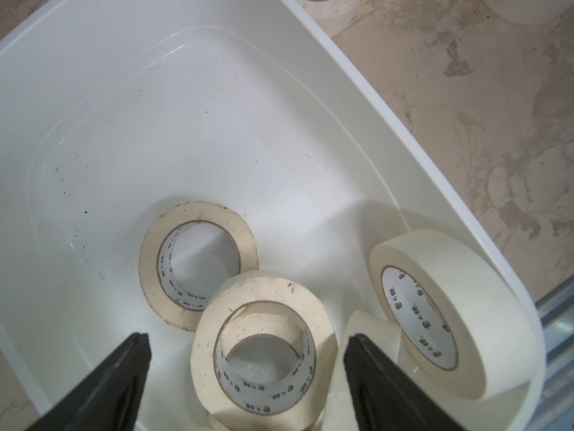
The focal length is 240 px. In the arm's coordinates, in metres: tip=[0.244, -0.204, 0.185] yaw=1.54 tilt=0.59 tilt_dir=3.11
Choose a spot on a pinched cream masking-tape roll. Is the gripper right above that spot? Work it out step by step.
Pinched cream masking-tape roll: at (448, 300)
Going straight down, the gripper lands at: (251, 293)
Error right in the picture ≈ 0.126 m
Error up in the picture ≈ 0.004 m
Picture right, in the arm's axes = (cos(yaw), sin(yaw)) = (cos(1.54), sin(1.54)) = (0.031, 1.000)
Picture up, in the arm's axes = (-sin(yaw), cos(yaw)) = (-1.000, 0.031)
Move = error right · picture right + error up · picture up = 0.126 · (0.031, 1.000) + 0.004 · (-1.000, 0.031) = (0.000, 0.126) m
Goal = tip + move = (0.244, -0.204) + (0.000, 0.126) = (0.244, -0.078) m
Length of the move = √(0.000² + 0.126²) = 0.126 m
Lined up (within 0.02 m)? 0.126 ≥ 0.02, so no
